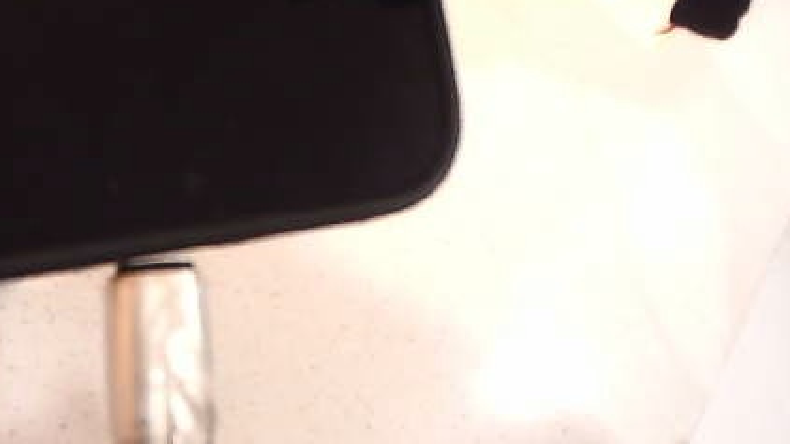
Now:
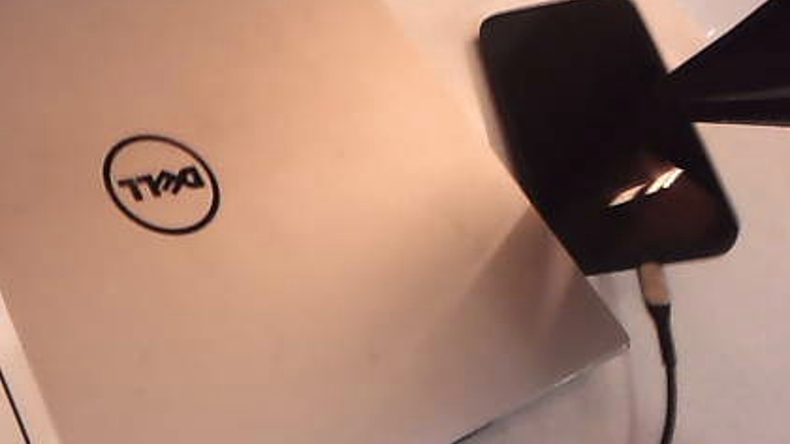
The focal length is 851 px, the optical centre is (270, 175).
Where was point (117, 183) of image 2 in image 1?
out of view
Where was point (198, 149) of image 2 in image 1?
out of view
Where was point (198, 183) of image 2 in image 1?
out of view
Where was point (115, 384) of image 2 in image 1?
out of view
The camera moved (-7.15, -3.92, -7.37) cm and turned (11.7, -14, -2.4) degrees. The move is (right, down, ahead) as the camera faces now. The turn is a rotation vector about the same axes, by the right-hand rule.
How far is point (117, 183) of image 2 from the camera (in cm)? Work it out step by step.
Match in image 1: out of view, so can't triangulate
Estimated depth ~ 27.3 cm
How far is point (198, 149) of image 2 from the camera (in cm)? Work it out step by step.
Match in image 1: out of view, so can't triangulate
Estimated depth ~ 29.7 cm
